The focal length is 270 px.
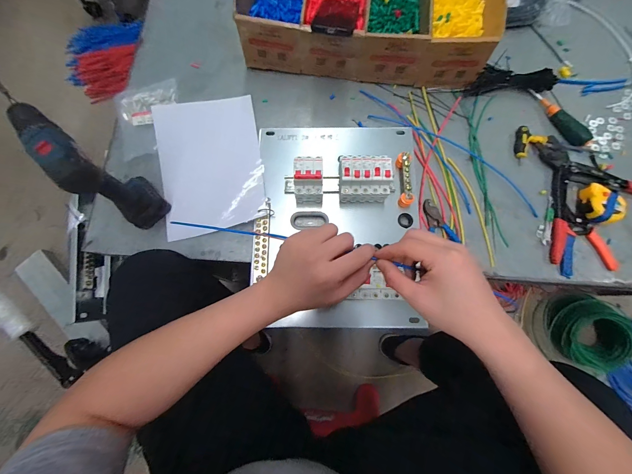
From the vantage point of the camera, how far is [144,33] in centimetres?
62.4

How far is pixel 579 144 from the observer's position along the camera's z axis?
586 mm

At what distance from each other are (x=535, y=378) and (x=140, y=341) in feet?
1.427

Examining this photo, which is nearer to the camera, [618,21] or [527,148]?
[527,148]

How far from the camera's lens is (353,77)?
608mm

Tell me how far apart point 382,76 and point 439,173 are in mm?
255

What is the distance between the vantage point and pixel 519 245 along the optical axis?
0.535 meters

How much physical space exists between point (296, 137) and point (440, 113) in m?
0.328

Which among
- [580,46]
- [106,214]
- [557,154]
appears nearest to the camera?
[106,214]

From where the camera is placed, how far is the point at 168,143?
0.549 meters

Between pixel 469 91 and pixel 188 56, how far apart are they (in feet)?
2.138

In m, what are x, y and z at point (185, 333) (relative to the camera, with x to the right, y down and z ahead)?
(-0.156, 0.116, 0.320)

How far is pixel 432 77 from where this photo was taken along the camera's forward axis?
583 mm

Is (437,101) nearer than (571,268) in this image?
No

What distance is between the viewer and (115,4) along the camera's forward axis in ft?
3.852

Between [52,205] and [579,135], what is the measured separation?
4.942 ft

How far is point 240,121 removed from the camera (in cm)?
56.9

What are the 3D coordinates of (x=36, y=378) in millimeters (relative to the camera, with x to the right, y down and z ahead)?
(-901, 455, 860)

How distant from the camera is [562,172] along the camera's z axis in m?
0.555

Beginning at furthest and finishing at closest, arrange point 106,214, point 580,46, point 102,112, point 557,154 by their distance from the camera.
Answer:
point 102,112
point 580,46
point 557,154
point 106,214

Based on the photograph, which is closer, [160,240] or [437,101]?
[160,240]

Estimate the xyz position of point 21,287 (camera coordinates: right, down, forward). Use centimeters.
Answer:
(-92.6, 16.0, 84.0)

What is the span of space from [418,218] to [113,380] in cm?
52.4
